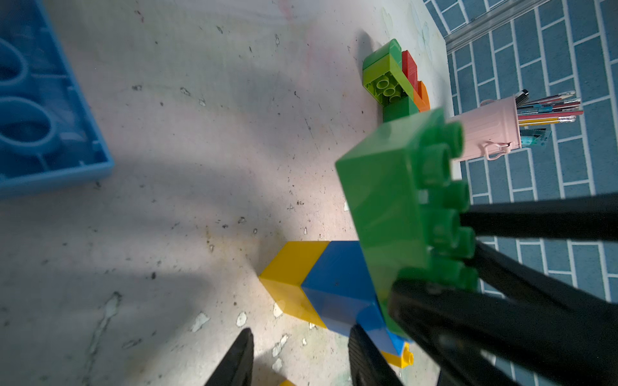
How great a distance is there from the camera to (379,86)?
9.73 inches

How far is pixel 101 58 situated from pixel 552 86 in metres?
0.822

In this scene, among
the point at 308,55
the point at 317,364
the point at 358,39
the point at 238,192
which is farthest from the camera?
the point at 358,39

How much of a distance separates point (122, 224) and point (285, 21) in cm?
17.5

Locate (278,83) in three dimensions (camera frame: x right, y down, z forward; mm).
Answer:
(-17, -85, 158)

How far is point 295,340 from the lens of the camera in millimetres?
147

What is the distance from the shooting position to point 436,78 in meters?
0.499

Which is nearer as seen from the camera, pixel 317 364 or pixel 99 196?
pixel 99 196

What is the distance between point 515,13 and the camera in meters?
0.547

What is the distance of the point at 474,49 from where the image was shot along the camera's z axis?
61.2 centimetres

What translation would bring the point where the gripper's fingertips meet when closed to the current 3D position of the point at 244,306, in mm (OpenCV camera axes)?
(-33, 3, 29)

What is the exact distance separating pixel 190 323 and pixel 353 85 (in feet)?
0.797

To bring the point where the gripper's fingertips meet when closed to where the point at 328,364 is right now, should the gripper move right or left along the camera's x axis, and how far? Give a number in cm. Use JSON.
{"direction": "right", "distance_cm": 2.1}

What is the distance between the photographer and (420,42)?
42.8 centimetres

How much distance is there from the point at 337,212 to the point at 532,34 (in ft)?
2.467

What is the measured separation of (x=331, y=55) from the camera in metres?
0.209

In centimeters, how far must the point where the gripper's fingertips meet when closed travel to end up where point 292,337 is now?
5.9

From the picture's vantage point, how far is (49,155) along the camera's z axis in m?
0.072

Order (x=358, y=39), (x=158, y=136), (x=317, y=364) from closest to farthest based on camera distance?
1. (x=158, y=136)
2. (x=317, y=364)
3. (x=358, y=39)

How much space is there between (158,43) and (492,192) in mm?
762

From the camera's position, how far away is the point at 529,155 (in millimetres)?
535

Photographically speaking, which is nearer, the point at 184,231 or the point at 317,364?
the point at 184,231

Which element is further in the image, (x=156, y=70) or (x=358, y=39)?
(x=358, y=39)

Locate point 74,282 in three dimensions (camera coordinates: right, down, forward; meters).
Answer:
(-0.084, 0.026, 0.080)

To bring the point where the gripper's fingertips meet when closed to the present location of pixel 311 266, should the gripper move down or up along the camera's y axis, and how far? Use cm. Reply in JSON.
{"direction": "up", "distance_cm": 2.1}

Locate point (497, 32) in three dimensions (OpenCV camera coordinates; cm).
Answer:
(52.2, -43.7, 57.7)

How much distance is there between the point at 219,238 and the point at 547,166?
2.469 feet
